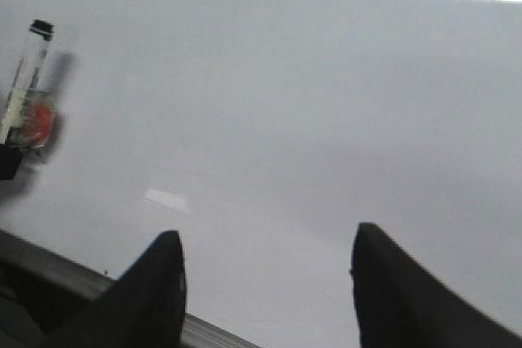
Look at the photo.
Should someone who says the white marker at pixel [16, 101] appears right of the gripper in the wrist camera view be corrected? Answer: yes
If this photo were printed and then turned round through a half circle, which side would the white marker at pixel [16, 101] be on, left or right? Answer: right
